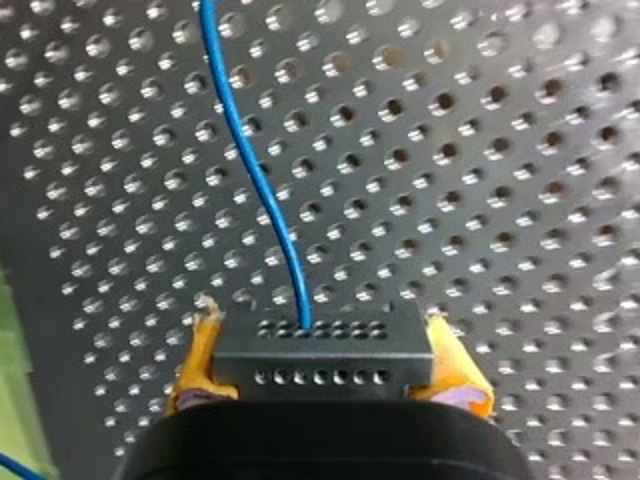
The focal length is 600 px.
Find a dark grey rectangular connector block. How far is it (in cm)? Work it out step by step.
Location: (361, 357)
Opposite edges: (214, 357), (430, 349)
Apparent span = √((430 - 214)² + (357 - 349)²) = 216 px
True span ≈ 4.2 cm
Distance from the camera = focal length · true span / apparent span = 600 · 4.2 / 216 = 11.7 cm
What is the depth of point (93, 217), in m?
0.287
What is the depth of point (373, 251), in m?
0.269
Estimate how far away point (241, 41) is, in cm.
24.5
